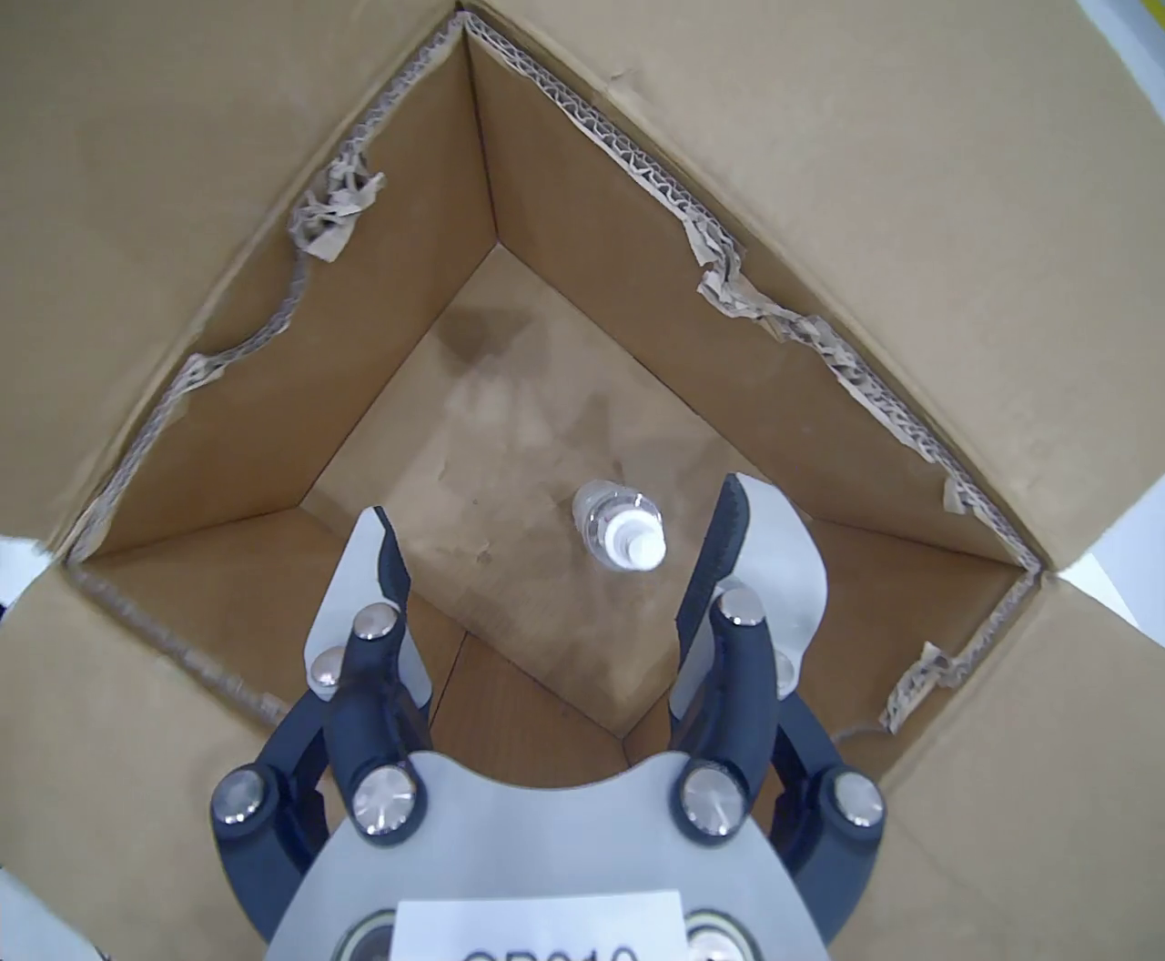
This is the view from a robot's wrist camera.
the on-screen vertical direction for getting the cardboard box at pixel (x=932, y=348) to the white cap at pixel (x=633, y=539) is down
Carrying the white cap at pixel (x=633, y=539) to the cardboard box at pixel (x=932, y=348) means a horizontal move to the right in the frame.
